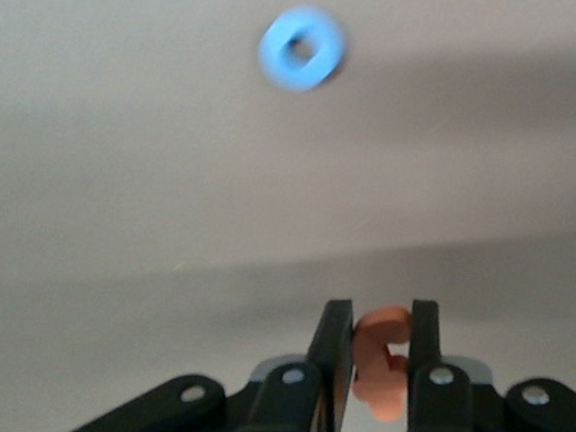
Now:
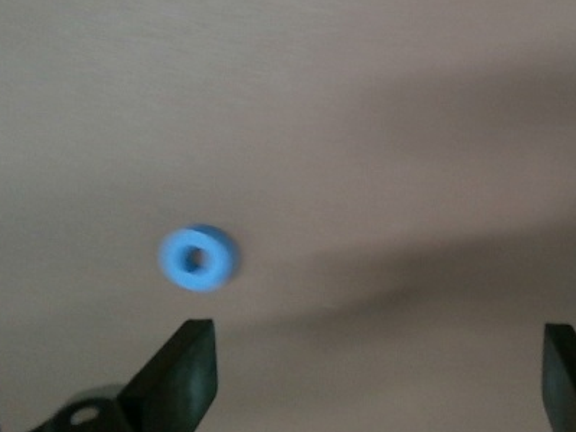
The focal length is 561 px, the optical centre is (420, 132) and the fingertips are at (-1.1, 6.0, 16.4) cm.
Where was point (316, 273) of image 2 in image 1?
[421, 76]
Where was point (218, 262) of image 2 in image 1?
[324, 51]
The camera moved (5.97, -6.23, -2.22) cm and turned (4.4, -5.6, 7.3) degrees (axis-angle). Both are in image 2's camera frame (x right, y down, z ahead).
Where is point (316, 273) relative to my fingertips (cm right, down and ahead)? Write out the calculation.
Same point in image 1: (421, 76)
Lens distortion: small
With the camera's turn undone = (421, 76) rotated by (-4.4, 5.6, -7.3) degrees = (471, 116)
Shift in y = 116 − 273 = -157 px
Pixels from centre = 116 − 132 = -16 px
Depth = (focal length × move down − pixels from centre × move ahead) ÷ shift = (561 × (-6.23) − (-16) × (-2.22)) ÷ (-157) = (-3495.03 − 35.52) ÷ (-157) = -3530.55 ÷ (-157) = 22.5 cm
Right of the camera = (x − centre x) × depth ÷ focal length = (316 − 420) × 22.5 ÷ 561 = -4.2 cm
Down from the camera = (y − centre y) × depth ÷ focal length = (273 − 132) × 22.5 ÷ 561 = 5.7 cm
Offset = (right, down, depth) − fingertips = (-4.2, 5.7, 22.5) − (-1.1, 6.0, 16.4) = (-3.1, -0.3, 6.1) cm
Between the fingers? no
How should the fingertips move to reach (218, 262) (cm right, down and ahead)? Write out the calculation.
Same point in image 1: (324, 51)
Lens distortion: small
With the camera's turn undone = (324, 51) rotated by (-4.4, 5.6, -7.3) degrees = (373, 104)
Shift in y = 104 − 262 = -158 px
Pixels from centre = 104 − 132 = -28 px
Depth = (focal length × move down − pixels from centre × move ahead) ÷ shift = (561 × (-6.23) − (-28) × (-2.22)) ÷ (-158) = (-3495.03 − 62.16) ÷ (-158) = -3557.19 ÷ (-158) = 22.5 cm
Right of the camera = (x − centre x) × depth ÷ focal length = (218 − 420) × 22.5 ÷ 561 = -8.1 cm
Down from the camera = (y − centre y) × depth ÷ focal length = (262 − 132) × 22.5 ÷ 561 = 5.2 cm
Offset = (right, down, depth) − fingertips = (-8.1, 5.2, 22.5) − (-1.1, 6.0, 16.4) = (-7.0, -0.8, 6.1) cm
Between the fingers? no
